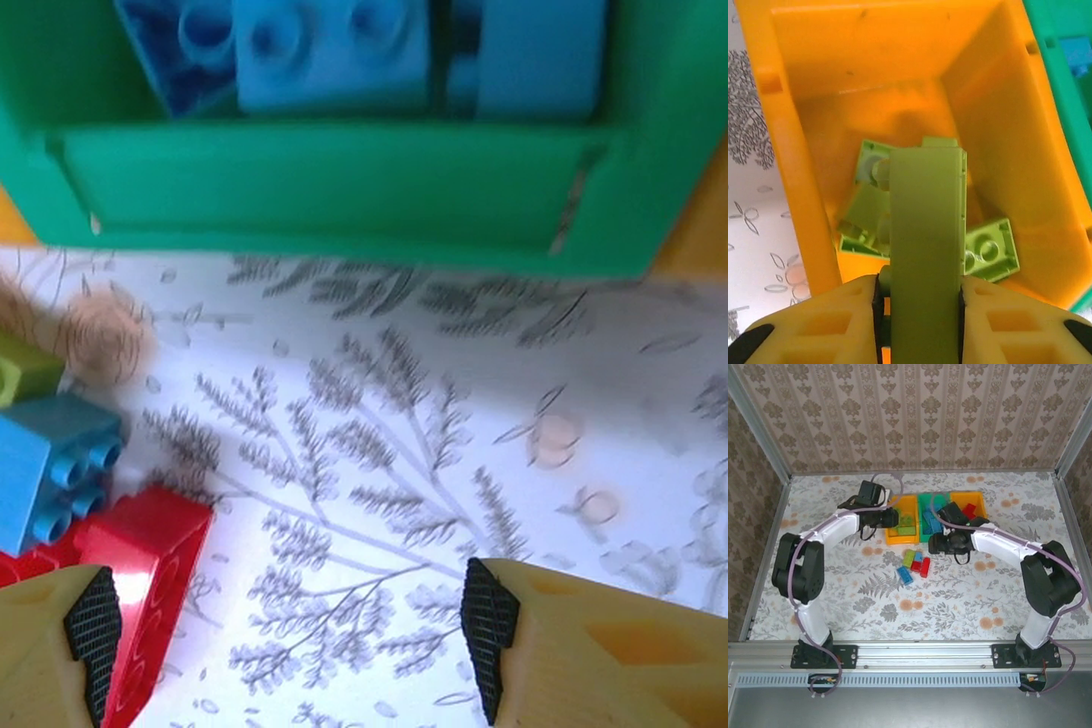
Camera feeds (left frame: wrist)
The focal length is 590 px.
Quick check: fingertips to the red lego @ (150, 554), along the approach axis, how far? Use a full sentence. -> Only counting the approach direction, the red lego @ (150, 554) is forward of the fingertip plane by 3.3 cm.
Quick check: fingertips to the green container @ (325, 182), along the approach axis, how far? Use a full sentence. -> Only counting the approach direction, the green container @ (325, 182) is forward of the fingertip plane by 3.8 cm.
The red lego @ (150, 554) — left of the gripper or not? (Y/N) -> Y
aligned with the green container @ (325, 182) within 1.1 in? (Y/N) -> N
